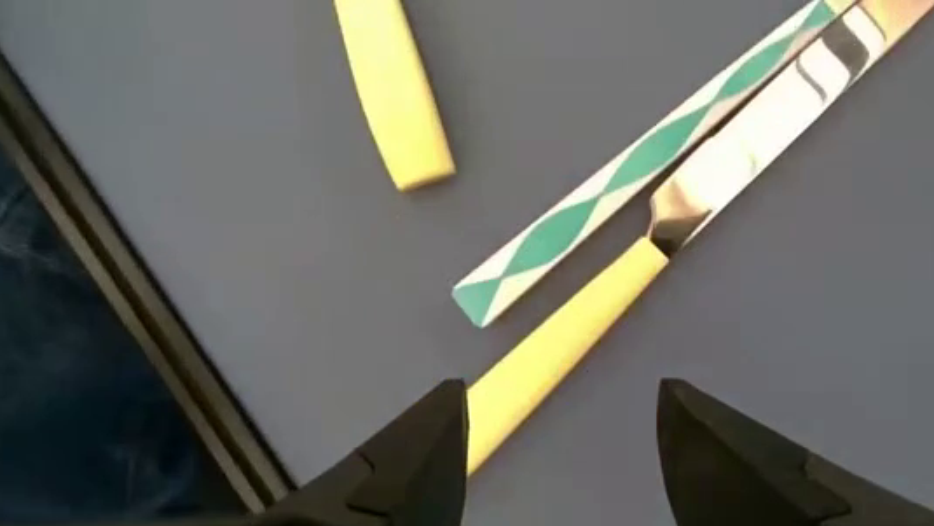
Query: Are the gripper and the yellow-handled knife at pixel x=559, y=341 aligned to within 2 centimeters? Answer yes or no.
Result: Yes.
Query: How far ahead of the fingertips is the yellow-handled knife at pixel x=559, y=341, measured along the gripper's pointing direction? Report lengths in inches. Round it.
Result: 2 inches.
